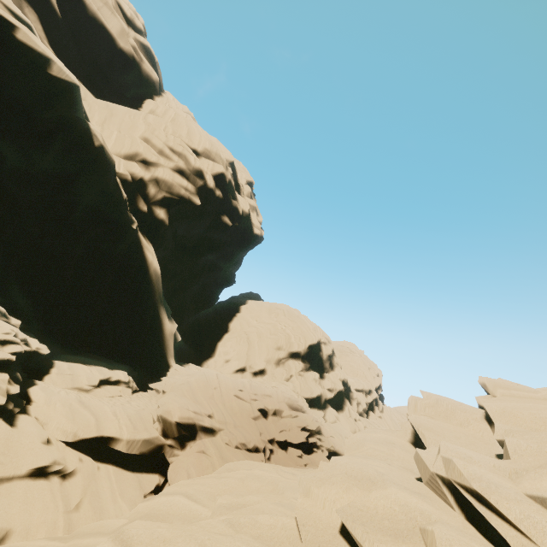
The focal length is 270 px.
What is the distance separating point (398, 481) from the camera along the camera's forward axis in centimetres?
338

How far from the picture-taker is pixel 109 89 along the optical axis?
32.3m

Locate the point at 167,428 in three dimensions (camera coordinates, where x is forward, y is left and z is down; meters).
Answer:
(12.18, 4.70, 6.91)

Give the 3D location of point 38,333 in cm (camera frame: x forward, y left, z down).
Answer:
(1434, 1234, 316)

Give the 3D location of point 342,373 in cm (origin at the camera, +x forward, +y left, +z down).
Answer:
(3706, -932, 1361)

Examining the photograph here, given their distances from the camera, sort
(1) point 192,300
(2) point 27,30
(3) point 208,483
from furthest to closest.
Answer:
(1) point 192,300 → (2) point 27,30 → (3) point 208,483

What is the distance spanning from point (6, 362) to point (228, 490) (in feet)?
32.3

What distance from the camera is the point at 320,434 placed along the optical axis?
21.1 meters

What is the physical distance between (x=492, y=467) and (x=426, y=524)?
117 centimetres

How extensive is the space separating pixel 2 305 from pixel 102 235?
22.8 ft

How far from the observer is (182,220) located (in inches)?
1125

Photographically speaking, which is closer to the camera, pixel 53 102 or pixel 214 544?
pixel 214 544

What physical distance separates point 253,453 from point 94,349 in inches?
457

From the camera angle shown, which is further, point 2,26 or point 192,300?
point 192,300

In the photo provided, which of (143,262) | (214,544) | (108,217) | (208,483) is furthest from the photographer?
(143,262)

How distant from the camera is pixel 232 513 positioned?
4121mm

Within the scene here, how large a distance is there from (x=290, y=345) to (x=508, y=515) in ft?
91.4

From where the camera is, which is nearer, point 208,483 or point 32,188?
point 208,483

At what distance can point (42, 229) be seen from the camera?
1588 centimetres

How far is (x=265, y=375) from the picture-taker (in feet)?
90.6

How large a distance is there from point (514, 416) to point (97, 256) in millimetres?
21572

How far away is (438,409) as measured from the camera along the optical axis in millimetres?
5906

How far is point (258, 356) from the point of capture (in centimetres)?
2811
